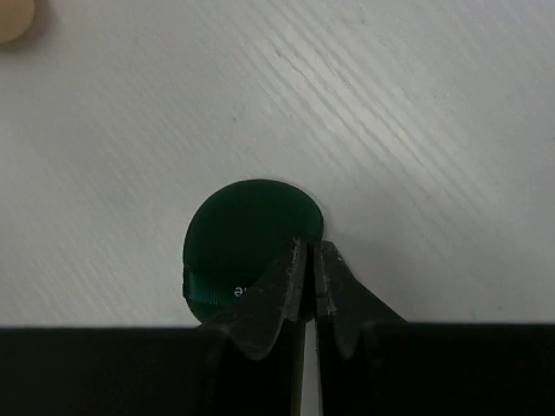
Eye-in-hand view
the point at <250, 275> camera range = 14.9 cm
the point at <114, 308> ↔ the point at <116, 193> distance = 3.9 cm
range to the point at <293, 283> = 11.2 cm
